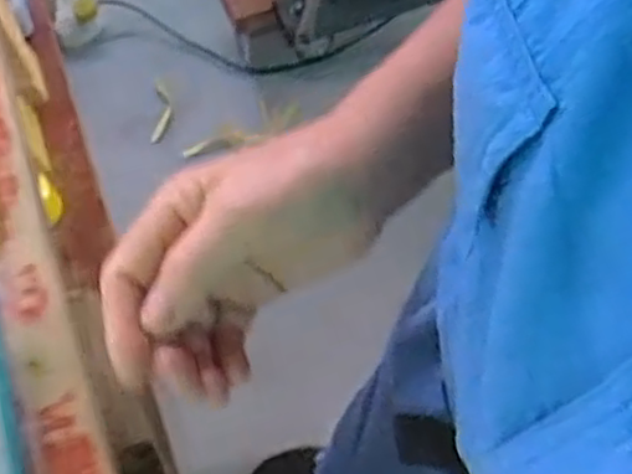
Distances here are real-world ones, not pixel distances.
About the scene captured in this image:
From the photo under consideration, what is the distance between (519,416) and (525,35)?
11.3cm

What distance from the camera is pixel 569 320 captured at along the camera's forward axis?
24.6 centimetres

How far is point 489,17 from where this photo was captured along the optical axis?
26.1 centimetres

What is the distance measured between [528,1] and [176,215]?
17.4cm

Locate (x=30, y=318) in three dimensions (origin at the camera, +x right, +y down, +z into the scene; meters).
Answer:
(-0.154, 0.044, 0.447)

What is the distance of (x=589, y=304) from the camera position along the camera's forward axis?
0.240m

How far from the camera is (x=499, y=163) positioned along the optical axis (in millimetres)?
253

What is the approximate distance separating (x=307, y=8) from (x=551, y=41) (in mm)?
1046

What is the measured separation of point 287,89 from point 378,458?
0.839 meters

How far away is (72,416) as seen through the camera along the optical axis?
43.4 cm

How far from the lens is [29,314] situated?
0.448 m

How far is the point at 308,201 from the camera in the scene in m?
0.345

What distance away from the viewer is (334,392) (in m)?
1.310

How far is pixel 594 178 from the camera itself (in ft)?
0.765

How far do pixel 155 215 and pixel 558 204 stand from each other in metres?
0.176

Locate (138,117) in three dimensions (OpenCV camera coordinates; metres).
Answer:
(-0.318, -0.214, 1.459)

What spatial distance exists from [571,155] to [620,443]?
75mm

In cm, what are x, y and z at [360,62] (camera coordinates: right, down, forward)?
(8.2, -32.4, 153.8)
